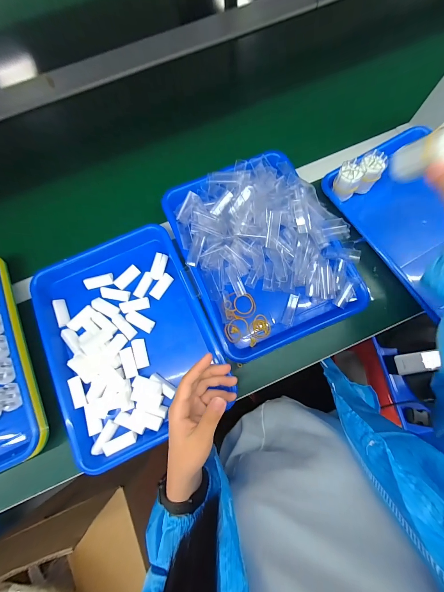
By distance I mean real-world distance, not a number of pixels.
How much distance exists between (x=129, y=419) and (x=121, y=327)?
0.141 meters

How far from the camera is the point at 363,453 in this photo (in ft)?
0.789

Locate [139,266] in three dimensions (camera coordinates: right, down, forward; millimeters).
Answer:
(-147, -52, 447)

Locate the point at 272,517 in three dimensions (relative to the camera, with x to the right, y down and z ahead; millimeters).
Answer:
(46, 204, 232)

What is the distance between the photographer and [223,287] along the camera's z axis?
42.7 cm

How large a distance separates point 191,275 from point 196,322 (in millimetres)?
78

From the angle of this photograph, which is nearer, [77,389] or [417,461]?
[417,461]

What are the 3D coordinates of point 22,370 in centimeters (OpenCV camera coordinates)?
(-29.7, 11.1, 37.3)

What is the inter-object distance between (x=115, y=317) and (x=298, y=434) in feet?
1.092

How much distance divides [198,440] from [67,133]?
0.994 metres

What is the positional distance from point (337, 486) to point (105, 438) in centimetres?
31.3

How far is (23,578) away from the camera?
24.11 inches

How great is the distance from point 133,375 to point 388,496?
1.096 ft

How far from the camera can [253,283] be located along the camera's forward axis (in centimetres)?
42.8

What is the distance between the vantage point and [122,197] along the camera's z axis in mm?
1056

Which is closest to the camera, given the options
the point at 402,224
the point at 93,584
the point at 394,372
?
the point at 402,224

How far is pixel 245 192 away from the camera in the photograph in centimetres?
43.1

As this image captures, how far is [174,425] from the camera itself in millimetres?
289

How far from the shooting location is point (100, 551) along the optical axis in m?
0.547

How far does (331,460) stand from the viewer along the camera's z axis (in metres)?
0.261

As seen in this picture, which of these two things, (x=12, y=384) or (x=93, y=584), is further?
(x=93, y=584)

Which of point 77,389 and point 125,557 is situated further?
point 125,557

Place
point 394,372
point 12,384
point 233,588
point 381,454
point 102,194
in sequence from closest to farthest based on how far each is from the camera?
1. point 233,588
2. point 381,454
3. point 12,384
4. point 394,372
5. point 102,194
